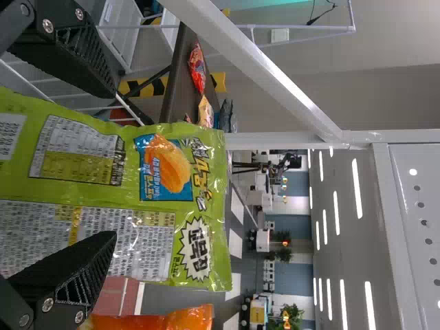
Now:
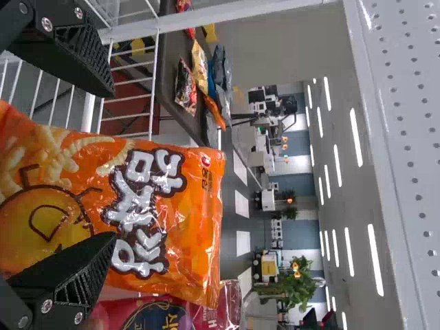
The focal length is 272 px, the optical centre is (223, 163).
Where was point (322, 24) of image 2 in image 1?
[332, 87]
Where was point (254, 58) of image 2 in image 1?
[261, 110]
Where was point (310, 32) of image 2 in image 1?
[319, 93]
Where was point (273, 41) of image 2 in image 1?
hidden
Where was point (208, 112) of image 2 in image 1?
hidden
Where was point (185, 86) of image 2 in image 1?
hidden
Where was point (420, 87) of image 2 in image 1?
out of view
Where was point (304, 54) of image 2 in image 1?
hidden
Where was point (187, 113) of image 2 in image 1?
hidden
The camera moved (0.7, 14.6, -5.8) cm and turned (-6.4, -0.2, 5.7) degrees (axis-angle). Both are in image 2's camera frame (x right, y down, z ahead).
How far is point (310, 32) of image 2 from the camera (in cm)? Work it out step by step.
Same point in image 1: (319, 93)
Lens distortion: small
Corrected for the turn = (319, 93) rotated by (6.4, 0.2, -5.7) degrees = (314, 50)
Shift in y = 50 − 32 = 18 px
Pixels from centre = 50 − 163 = -113 px
Depth = (focal length × move down − pixels from centre × move ahead) / shift = (272 × 14.6 − (-113) × (-5.8)) / 18 = (3971.2 − 655.4) / 18 = 3315.8 / 18 = 184.2 cm
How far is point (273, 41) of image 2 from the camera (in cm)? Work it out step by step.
Same point in image 1: hidden, so can't triangulate
Depth by eye ≈ 189.2 cm
